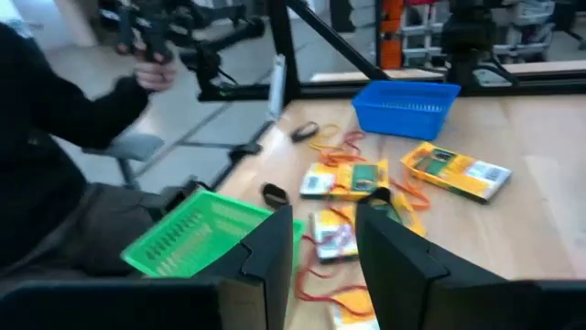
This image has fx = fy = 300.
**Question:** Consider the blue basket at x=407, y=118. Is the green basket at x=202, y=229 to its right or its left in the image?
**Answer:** Left.

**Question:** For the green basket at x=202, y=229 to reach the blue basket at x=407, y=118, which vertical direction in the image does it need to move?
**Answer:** Up.

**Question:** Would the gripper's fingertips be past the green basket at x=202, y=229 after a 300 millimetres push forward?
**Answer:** Yes.

